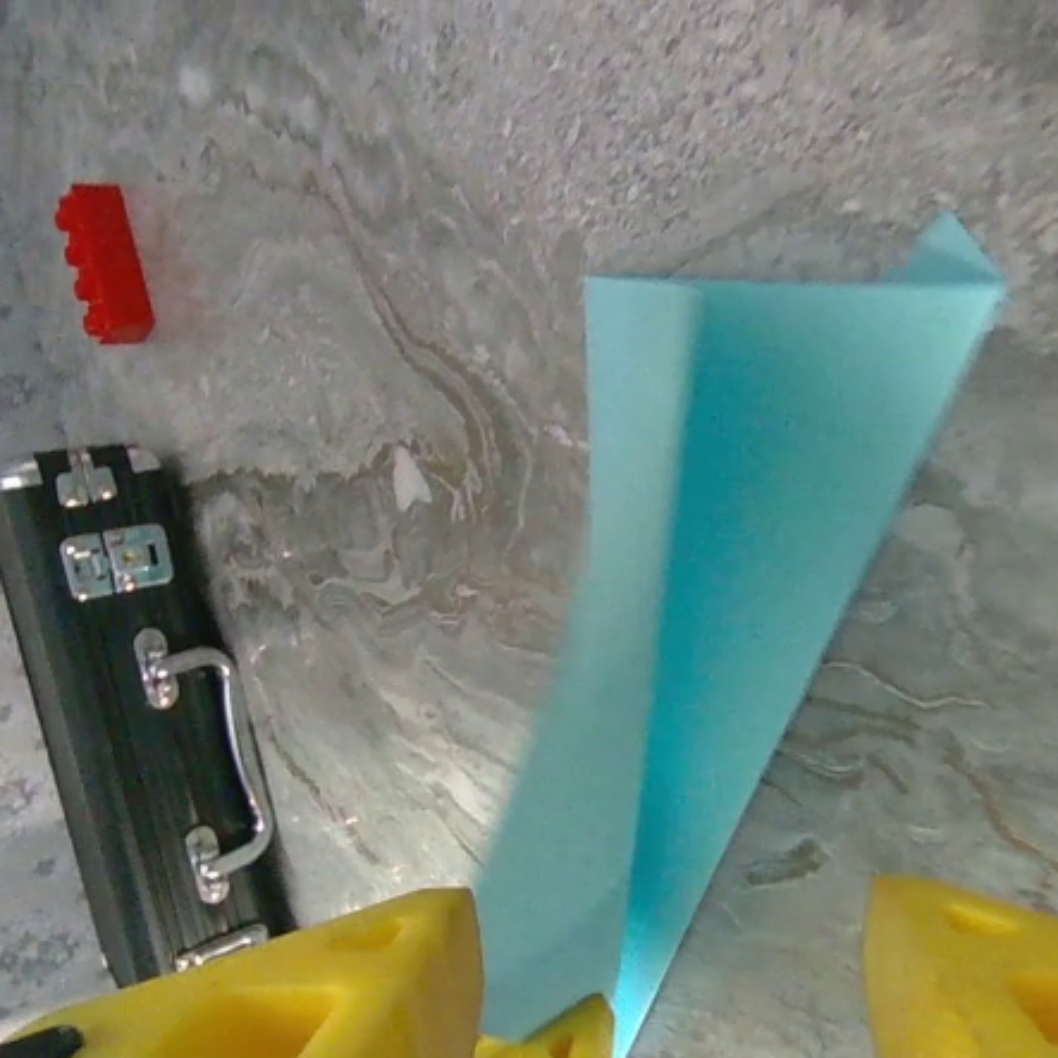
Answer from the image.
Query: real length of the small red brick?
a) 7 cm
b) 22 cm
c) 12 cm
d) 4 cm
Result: a
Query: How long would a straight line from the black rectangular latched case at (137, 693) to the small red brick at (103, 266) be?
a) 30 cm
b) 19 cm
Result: b
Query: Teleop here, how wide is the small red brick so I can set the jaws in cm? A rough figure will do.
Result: 3 cm
